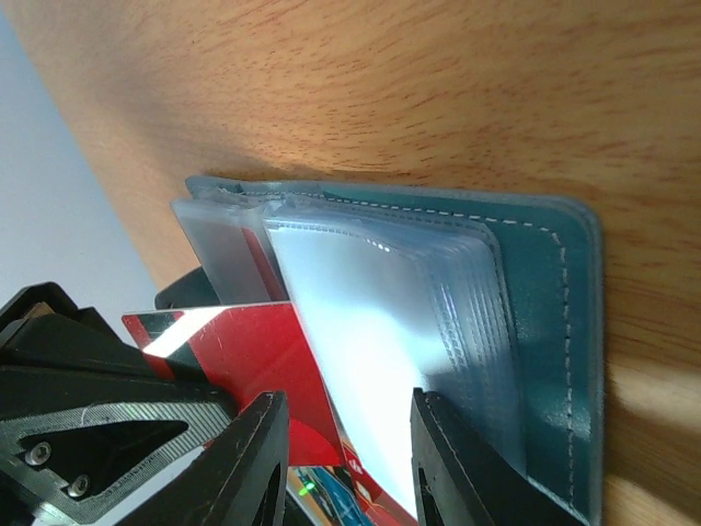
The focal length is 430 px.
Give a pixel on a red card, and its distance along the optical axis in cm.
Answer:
(259,356), 13.3 cm

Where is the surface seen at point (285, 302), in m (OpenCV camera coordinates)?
(-0.017, 0.012, 0.122)

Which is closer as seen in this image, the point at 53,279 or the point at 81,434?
the point at 81,434

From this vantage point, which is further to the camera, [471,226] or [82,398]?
[82,398]

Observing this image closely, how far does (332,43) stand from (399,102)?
0.057 feet

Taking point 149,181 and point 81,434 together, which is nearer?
point 81,434

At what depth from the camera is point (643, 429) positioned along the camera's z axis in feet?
0.207

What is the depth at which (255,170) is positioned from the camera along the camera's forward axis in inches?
5.04

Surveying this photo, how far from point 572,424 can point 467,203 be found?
40 mm

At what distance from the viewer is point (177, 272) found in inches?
14.17

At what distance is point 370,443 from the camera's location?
13.3cm

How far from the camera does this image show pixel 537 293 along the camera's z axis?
0.207 feet

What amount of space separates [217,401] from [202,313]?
3.2 centimetres

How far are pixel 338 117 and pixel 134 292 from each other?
2.127 ft

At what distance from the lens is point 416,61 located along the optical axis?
63 millimetres

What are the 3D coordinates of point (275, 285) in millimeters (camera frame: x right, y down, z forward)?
(-21, 8, 129)

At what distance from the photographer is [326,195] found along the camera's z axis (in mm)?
98

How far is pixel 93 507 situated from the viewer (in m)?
0.152
